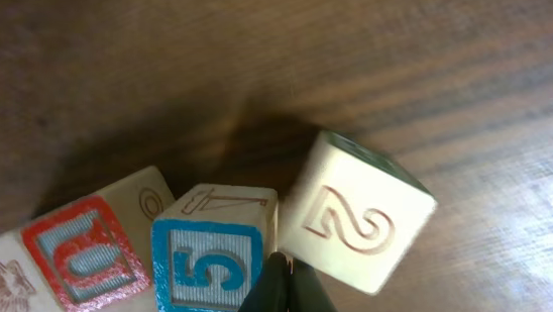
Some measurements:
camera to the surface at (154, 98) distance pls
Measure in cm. 11.4 cm or so.
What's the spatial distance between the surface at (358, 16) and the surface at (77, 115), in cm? Approximately 10.3 cm.
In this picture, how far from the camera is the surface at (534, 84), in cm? Maybe 9.8 cm.
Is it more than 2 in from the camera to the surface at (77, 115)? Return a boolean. true
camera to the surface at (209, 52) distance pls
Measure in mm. 108 mm.
